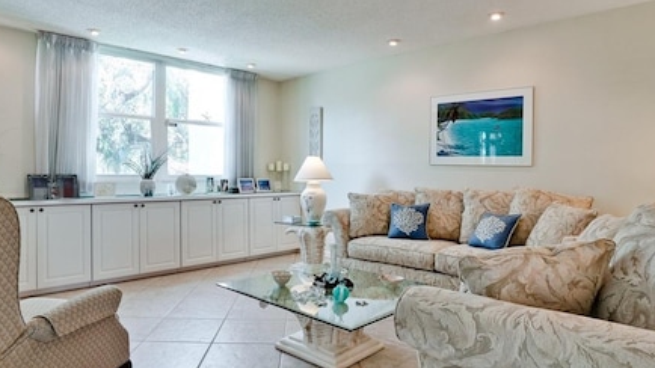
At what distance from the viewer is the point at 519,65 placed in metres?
3.94

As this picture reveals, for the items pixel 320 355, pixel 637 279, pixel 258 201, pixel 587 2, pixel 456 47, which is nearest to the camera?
pixel 637 279

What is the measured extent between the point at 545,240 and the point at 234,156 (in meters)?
3.82

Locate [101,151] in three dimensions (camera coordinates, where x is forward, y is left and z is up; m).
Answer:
(4.55, 2.50, 0.36)

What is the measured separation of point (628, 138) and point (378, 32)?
90.8 inches

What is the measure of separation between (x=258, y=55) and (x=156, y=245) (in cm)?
241

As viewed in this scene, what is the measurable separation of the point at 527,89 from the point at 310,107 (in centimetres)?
286

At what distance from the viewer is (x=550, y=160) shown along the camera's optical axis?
3.81 meters

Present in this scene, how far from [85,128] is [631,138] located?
5029 millimetres

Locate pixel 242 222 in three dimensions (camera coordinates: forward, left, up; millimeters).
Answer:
(5162, 1062, -472)

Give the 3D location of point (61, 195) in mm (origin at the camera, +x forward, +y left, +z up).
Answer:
(4053, 2630, -108)

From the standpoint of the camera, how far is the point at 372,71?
5.07m

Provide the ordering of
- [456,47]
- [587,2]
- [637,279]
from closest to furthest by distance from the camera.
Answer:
[637,279] → [587,2] → [456,47]

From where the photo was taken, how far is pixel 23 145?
4.01 meters

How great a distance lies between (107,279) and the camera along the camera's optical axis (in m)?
4.10

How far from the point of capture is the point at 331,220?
161 inches

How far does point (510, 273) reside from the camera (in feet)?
4.16

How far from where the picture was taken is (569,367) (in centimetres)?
100

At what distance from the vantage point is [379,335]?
2.92 metres

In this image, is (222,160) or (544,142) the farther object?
(222,160)

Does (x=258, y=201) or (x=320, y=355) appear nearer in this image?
(x=320, y=355)

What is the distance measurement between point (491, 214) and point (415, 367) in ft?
5.49

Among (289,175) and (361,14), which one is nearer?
(361,14)
